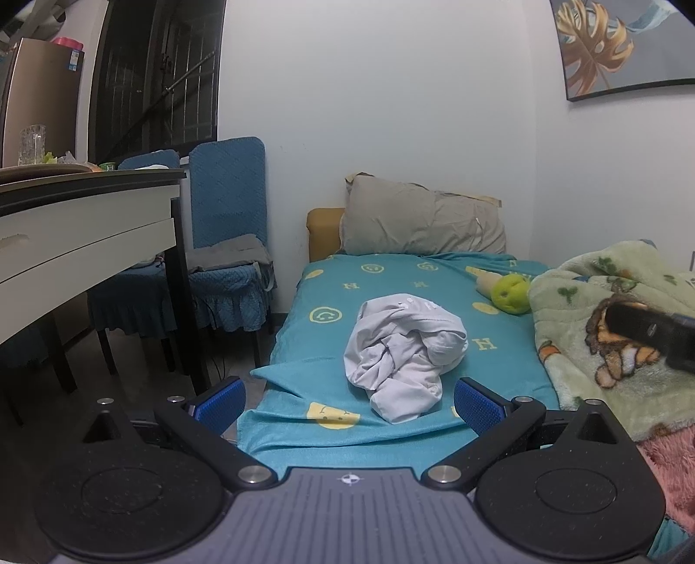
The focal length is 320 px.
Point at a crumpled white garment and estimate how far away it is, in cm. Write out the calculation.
Position in the image: (402, 352)
Edge pixels: (352, 330), (440, 378)
Apparent span = √((440 − 352)² + (378 − 330)²) = 100 px
Physical span ≈ 14.6 cm
Depth = focal length × physical span / apparent span = 320 × 14.6 / 100 = 46.7 cm
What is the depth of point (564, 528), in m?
0.037
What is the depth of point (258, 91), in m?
1.200
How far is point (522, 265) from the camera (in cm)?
115.8
